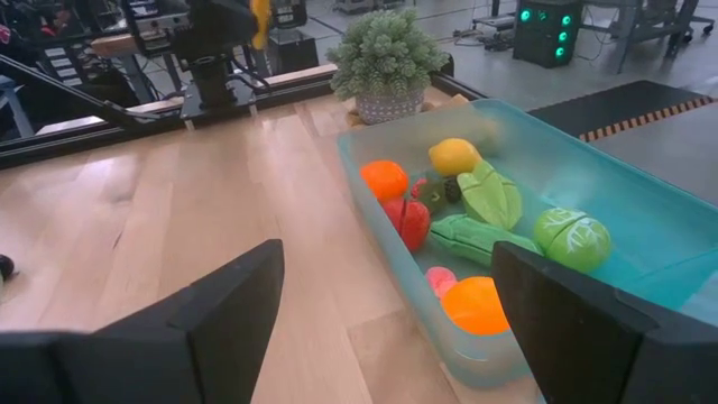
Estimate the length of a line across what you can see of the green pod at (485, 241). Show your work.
Physical span ~ 3.0 cm
Opposite edges: (478, 261), (492, 226)
Apparent span = sqrt((492 - 478)**2 + (261 - 226)**2) = 38 px
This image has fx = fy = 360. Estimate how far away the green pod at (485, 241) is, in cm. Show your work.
Distance from the camera = focal length * physical span / apparent span = 360 * 3.0 / 38 = 28.4 cm
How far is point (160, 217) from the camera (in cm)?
41.0
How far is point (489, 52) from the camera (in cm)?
391.0
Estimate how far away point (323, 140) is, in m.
0.522
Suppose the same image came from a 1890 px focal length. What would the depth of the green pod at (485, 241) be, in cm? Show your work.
Distance from the camera = focal length * physical span / apparent span = 1890 * 3.0 / 38 = 149.2 cm
